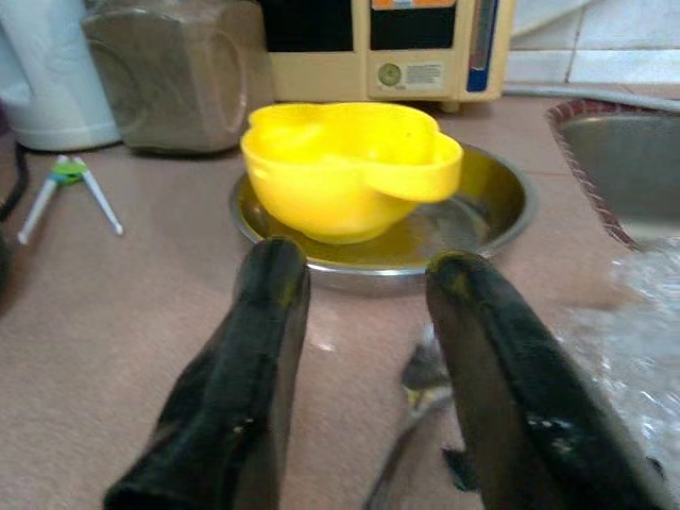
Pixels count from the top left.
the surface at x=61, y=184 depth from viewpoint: 32.2cm
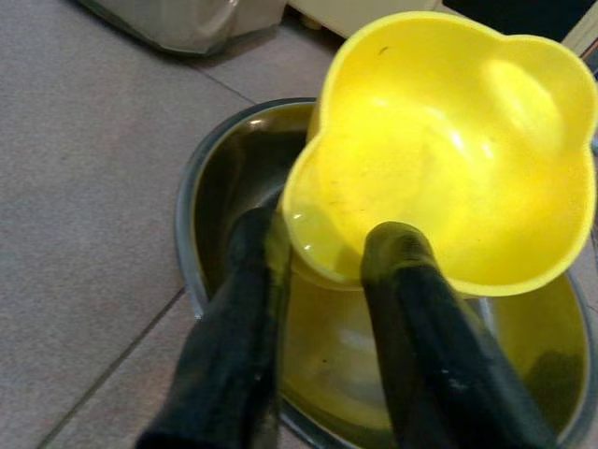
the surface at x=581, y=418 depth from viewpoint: 12.3cm
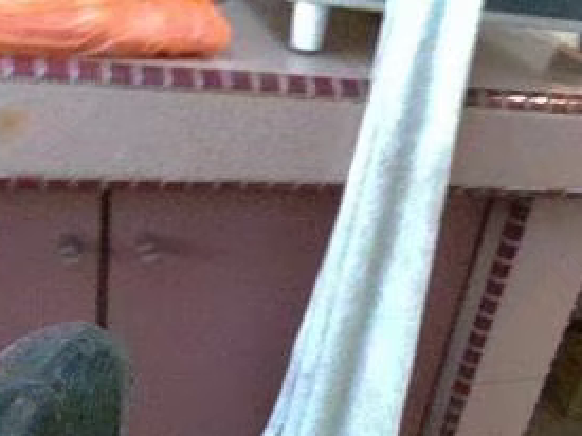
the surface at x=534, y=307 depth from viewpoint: 80.1cm
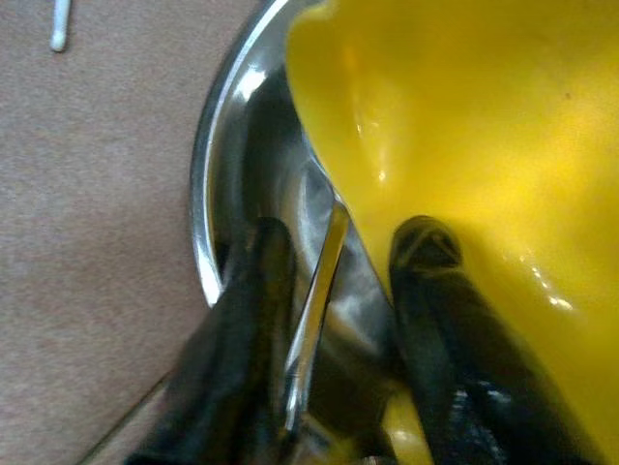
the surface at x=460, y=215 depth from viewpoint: 10.8cm
